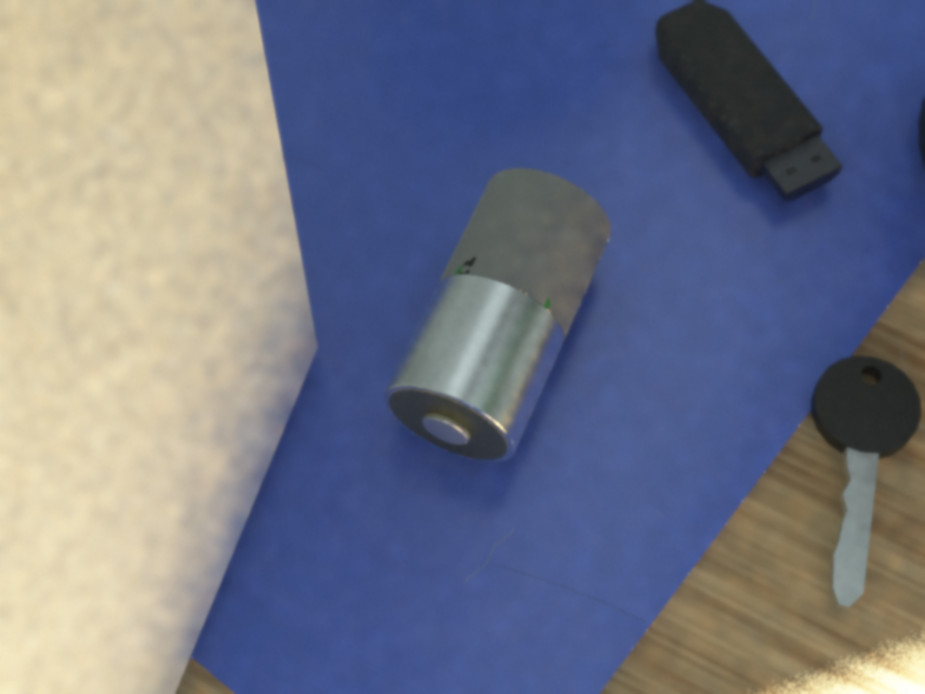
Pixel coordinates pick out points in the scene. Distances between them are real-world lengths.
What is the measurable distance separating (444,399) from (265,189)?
55mm

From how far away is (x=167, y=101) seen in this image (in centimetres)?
16.9

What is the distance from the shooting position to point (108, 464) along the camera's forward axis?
18.4 centimetres

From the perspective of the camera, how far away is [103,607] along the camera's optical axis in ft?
0.651

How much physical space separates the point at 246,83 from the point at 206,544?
0.276 ft

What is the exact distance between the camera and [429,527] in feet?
0.872

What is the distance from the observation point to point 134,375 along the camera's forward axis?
0.604 ft

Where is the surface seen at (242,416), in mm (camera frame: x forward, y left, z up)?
(240, 37, -12)

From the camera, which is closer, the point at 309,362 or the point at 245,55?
the point at 245,55

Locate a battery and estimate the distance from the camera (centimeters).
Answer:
[499,315], 25.6 centimeters

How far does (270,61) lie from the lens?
0.313 meters

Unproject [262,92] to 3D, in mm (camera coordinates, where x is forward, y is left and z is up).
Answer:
(202, 28, 36)

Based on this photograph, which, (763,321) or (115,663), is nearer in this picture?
(115,663)

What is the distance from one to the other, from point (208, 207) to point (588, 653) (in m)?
0.111

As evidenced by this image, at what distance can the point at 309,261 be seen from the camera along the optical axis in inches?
11.44

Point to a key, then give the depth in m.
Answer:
(861, 442), 0.270 m

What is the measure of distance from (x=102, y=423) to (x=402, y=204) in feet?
0.423

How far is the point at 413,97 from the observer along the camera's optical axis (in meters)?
0.309

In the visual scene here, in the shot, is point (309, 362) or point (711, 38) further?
point (711, 38)
